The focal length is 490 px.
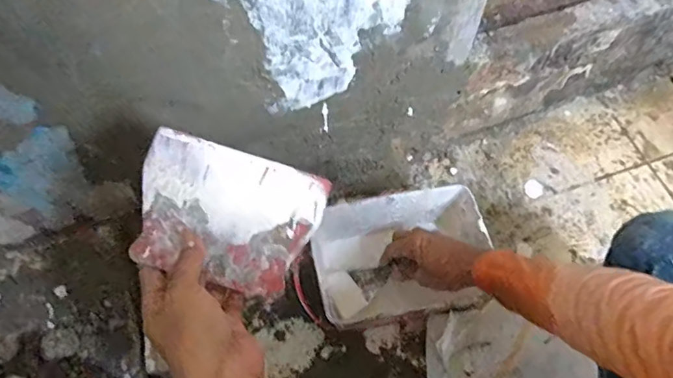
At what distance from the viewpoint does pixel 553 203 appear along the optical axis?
0.85m

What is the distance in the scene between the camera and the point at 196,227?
45.4 centimetres

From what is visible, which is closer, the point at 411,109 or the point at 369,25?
the point at 369,25

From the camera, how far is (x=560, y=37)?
75.8 centimetres

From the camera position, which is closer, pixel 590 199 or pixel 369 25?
pixel 369 25

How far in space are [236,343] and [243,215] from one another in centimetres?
13.1

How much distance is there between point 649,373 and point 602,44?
59.9cm

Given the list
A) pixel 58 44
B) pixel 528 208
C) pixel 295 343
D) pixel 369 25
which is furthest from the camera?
pixel 528 208

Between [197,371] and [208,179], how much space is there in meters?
0.19

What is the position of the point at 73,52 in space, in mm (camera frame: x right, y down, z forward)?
(-265, -138, 497)

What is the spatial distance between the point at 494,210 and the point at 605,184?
8.12 inches

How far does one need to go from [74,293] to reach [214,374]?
50.0cm

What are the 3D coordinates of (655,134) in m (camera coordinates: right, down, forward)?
(0.593, -0.101, 0.918)

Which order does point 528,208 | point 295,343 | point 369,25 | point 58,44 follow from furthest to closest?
1. point 528,208
2. point 295,343
3. point 369,25
4. point 58,44

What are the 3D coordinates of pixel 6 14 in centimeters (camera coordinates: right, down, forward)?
(-29.1, -15.4, 43.6)

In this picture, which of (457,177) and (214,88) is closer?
(214,88)

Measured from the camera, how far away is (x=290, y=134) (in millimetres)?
772

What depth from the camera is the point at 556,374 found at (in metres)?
0.71

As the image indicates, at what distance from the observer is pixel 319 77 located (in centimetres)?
65.4

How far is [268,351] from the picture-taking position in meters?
0.75

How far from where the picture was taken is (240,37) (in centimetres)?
55.3

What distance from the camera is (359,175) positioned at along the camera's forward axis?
86.8cm

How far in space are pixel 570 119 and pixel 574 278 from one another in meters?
0.54
